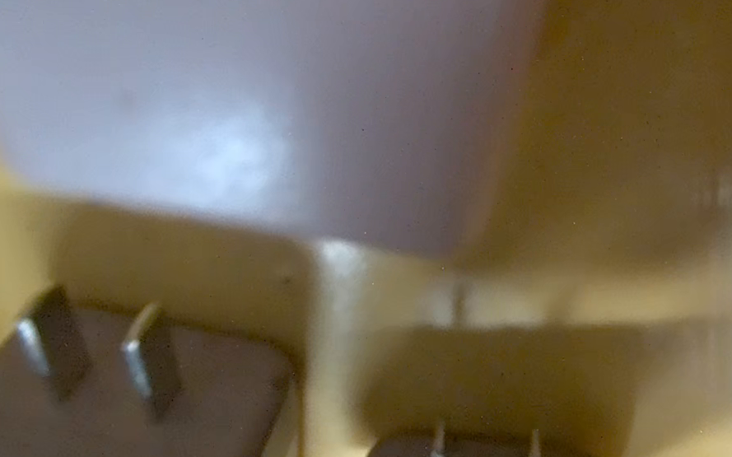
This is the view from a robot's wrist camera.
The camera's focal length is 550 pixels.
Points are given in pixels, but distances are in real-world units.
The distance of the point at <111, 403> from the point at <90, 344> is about 1.0cm.
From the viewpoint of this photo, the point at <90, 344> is 9.4cm away.
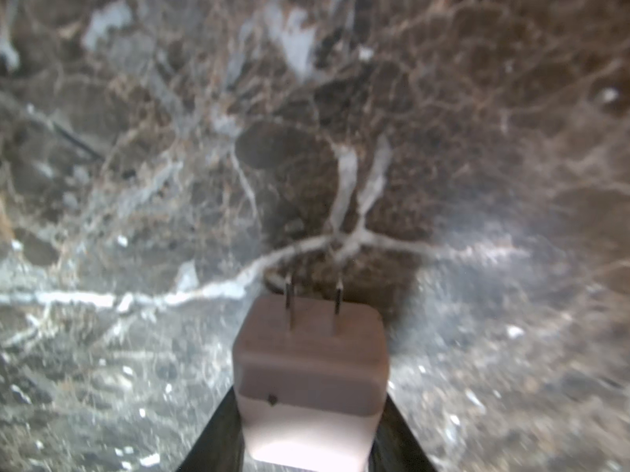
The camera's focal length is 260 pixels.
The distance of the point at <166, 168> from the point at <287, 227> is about 3.9cm.
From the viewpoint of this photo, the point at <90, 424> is 14.1cm away.
